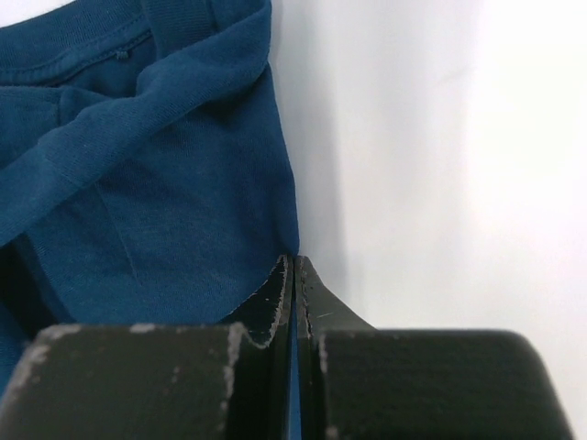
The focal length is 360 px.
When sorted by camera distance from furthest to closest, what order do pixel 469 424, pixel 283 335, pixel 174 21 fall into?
pixel 174 21 → pixel 283 335 → pixel 469 424

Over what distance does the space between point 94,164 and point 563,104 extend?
0.569ft

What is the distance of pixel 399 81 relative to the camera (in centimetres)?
13.7

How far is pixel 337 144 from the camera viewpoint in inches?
5.68

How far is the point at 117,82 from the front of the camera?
144 millimetres

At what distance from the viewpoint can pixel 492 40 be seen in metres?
0.132

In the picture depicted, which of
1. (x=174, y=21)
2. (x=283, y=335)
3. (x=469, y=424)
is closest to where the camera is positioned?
(x=469, y=424)

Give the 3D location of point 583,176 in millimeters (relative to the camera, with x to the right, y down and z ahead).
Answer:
(111, -16, 134)

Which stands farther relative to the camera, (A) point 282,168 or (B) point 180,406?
(A) point 282,168

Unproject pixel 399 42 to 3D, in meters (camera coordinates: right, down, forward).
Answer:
(0.041, -0.067, 0.135)

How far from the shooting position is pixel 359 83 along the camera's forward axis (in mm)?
139

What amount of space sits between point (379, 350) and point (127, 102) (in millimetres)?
120

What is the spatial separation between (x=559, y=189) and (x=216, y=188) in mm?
133

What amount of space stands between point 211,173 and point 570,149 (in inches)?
5.42

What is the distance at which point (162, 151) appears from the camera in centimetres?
13.8

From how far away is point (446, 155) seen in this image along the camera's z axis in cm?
13.9

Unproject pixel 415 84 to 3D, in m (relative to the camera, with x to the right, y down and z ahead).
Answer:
(0.047, -0.051, 0.137)

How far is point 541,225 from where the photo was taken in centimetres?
13.8

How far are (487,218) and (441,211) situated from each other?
1.8cm

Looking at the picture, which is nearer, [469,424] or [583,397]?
[469,424]

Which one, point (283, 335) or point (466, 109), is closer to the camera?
point (283, 335)

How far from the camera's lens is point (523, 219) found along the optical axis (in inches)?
5.47

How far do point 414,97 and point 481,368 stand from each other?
0.412 feet
